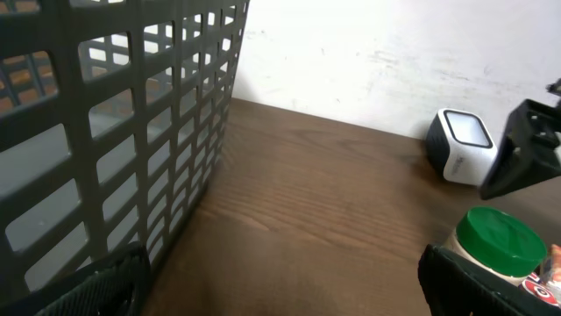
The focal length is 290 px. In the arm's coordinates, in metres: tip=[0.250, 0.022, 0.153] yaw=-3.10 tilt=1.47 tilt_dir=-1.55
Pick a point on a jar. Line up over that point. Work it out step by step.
Jar: at (492, 238)
Spot straight below the gripper: below the image
Offset right in the image ≈ 0.203 m
Offset up in the image ≈ 0.112 m
Image right, in the arm's axes = (cos(yaw), sin(yaw)) = (cos(-3.10), sin(-3.10)) = (-0.999, -0.042)
Image up, in the arm's axes = (-sin(yaw), cos(yaw)) = (0.042, -0.999)
Move = offset right · image right + offset up · image up = 0.203 · (-0.999, -0.042) + 0.112 · (0.042, -0.999) = (-0.198, -0.120) m
New position = tip + move = (0.250, 0.022) + (-0.198, -0.120) = (0.052, -0.098) m
Length of the move = √((-0.198)² + (-0.120)²) = 0.232 m
Lined up to begin with (within 0.02 m)? 0.232 ≥ 0.02, so no
